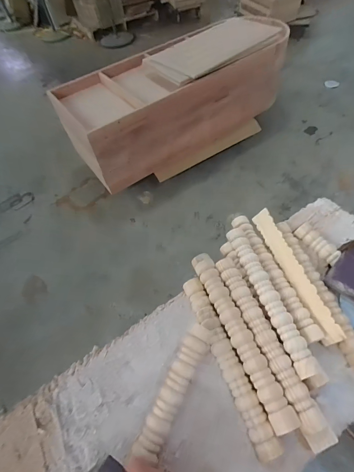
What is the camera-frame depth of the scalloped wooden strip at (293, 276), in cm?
50.0
